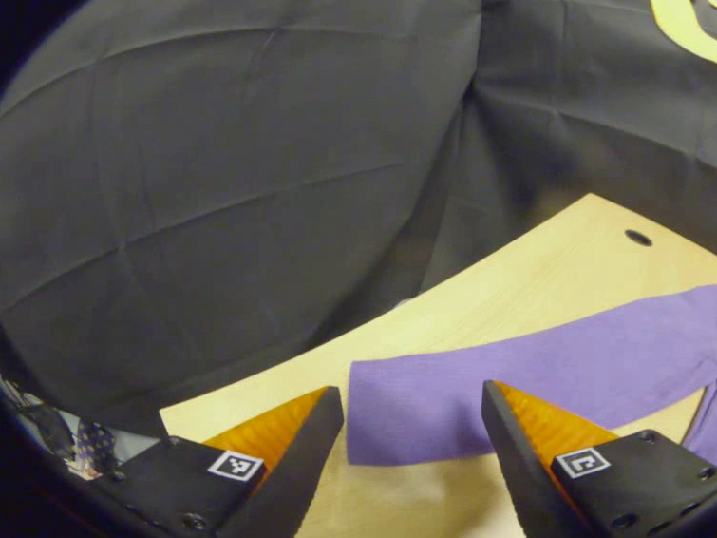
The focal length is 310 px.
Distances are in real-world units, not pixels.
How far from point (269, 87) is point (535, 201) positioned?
564mm

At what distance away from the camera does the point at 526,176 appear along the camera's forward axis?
1.771ft

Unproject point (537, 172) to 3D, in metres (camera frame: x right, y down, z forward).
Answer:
(0.360, -0.223, 0.510)

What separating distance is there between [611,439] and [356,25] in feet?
1.974

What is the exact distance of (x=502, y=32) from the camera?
40.6 cm

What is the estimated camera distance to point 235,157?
1.309ft

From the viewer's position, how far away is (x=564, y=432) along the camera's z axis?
0.072m

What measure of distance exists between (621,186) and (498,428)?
517 millimetres

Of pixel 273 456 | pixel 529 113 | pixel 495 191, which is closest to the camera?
pixel 273 456

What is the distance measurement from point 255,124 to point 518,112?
19.93 inches

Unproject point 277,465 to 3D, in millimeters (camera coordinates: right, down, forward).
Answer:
(-28, 68, 73)

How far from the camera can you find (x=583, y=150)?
1.289 feet

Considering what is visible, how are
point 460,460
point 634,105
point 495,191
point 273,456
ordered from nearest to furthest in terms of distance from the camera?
point 273,456 → point 460,460 → point 634,105 → point 495,191

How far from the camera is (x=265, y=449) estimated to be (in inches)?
3.22

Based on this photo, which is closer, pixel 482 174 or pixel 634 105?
pixel 634 105

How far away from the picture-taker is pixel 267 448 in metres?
0.083

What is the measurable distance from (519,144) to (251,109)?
1.706 feet

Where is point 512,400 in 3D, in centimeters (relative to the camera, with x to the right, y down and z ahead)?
(6.2, 6.5, 10.6)

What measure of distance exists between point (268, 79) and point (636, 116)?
58.4 cm

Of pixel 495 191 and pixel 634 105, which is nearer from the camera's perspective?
pixel 634 105

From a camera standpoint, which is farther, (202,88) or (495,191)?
(495,191)

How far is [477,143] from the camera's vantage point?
2.040 feet

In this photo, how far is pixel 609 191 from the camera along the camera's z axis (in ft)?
1.243
